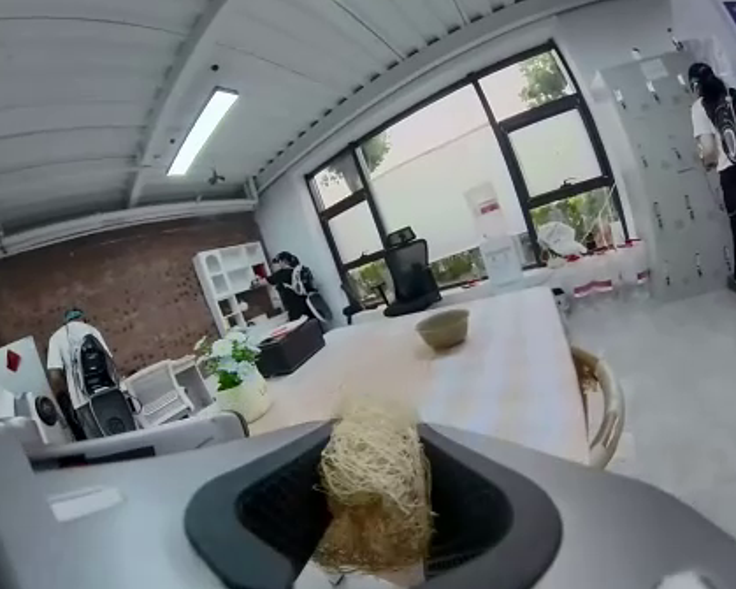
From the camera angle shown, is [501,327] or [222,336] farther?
[222,336]

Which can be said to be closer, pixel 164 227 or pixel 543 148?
pixel 543 148

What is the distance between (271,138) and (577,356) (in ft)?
12.08

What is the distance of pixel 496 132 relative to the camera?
2323 mm

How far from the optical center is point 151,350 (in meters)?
2.66

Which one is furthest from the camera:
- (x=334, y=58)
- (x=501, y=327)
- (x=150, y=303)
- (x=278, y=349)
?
(x=150, y=303)

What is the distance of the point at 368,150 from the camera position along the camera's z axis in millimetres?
3219

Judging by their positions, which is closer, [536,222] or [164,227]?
[536,222]

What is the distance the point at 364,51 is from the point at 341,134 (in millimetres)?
1070

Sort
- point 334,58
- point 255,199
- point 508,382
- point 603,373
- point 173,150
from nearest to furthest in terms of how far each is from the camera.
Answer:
point 508,382 < point 603,373 < point 334,58 < point 173,150 < point 255,199

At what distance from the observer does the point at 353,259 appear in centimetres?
375.5

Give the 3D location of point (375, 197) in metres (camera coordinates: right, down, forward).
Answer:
(0.086, -1.266, 3.345)

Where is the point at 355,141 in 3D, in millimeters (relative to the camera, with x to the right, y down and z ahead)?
(-175, -2007, 3199)

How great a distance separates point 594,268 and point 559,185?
3.080 feet

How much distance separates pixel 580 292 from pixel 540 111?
1829 mm

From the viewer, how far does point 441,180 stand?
2.85 metres

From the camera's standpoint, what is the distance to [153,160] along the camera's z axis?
7.490 feet

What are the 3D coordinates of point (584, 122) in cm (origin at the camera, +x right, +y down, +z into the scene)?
(206.9, -168.3, 183.2)

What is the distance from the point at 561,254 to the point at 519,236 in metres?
0.51

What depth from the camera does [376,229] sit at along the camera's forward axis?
340.8 centimetres

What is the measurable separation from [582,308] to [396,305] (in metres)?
1.76

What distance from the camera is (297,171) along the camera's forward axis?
11.594 feet

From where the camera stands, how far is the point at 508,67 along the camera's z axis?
205.4cm
